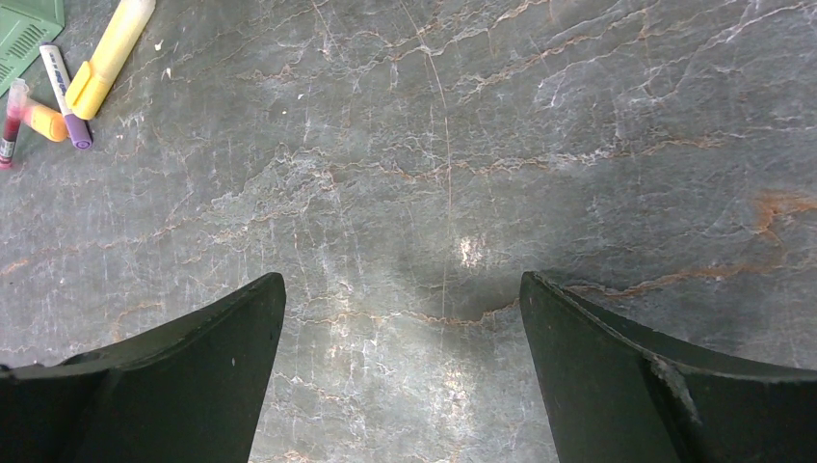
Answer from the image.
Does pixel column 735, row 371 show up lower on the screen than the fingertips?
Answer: Yes
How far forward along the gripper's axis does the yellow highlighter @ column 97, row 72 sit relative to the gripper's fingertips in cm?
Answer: 20.7cm
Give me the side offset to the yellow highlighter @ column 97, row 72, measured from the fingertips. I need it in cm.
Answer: Left: 23.0cm
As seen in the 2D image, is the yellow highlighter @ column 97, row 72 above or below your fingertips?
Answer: Above
